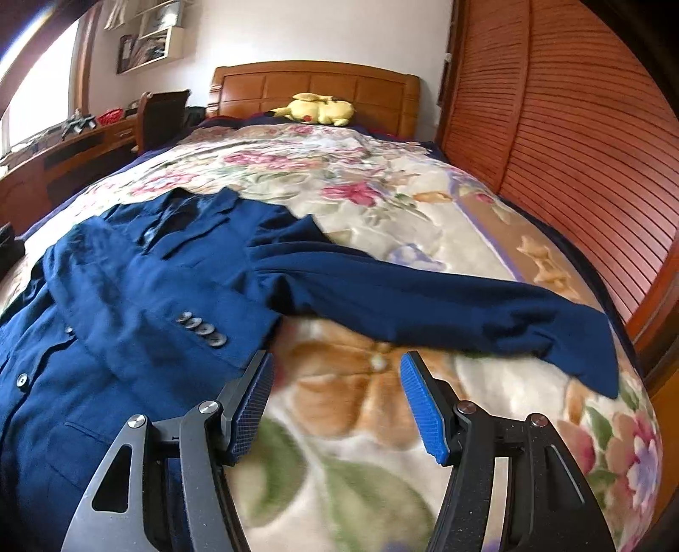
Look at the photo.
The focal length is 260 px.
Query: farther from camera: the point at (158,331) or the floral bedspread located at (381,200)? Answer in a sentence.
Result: The floral bedspread located at (381,200) is further.
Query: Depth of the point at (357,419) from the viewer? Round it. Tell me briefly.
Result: Estimated at 16 centimetres.
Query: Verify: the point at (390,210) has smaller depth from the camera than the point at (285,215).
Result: nope
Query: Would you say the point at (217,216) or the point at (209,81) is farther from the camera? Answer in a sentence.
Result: It would be the point at (209,81).
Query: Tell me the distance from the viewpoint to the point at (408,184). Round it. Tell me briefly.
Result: Around 51 centimetres.
